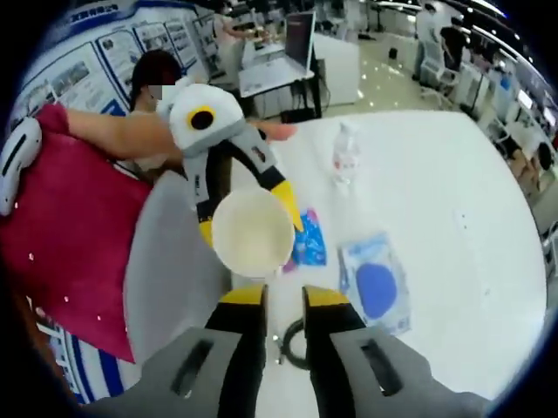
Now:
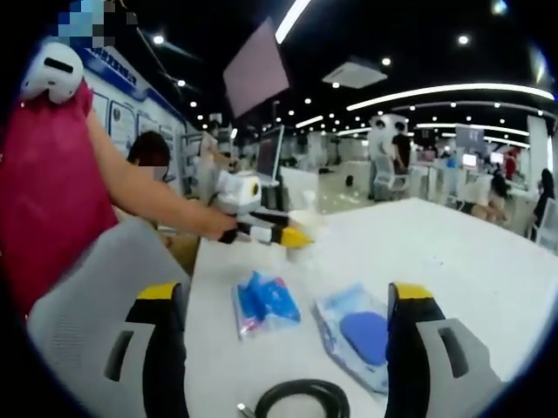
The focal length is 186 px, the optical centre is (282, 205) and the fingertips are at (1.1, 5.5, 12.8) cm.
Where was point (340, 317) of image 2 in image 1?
[359, 265]
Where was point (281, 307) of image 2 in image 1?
[310, 247]
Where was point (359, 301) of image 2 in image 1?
[379, 253]
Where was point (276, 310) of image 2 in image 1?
[306, 252]
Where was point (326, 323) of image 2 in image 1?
[346, 270]
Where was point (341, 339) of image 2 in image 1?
[354, 286]
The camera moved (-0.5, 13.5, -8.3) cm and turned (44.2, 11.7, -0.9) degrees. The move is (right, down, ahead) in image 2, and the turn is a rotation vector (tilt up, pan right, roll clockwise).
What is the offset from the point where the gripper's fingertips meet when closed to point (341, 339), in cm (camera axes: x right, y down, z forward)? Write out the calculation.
Same point in image 1: (354, 286)
Lens distortion: noticeable, but triangulation still works here
Corrected for the turn = (354, 286) rotated by (-44.2, -11.7, 0.9) degrees = (369, 620)
Parallax in y = 620 - 339 = 281 px
Pixels from centre = 620 - 205 = 415 px
Depth = (focal length * move down - pixels from centre * move ahead) / parallax = (186 * 13.5 - 415 * (-8.3)) / 281 = (2511 - (-3444.5)) / 281 = 5955.5 / 281 = 21.2 cm
Right of the camera: about 8.7 cm
Down from the camera: about 19.8 cm
From the fingertips = (right, down, depth) - fingertips = (8.7, 19.8, 21.2) - (1.1, 5.5, 12.8) = (7.6, 14.3, 8.4) cm
Between the fingers? no
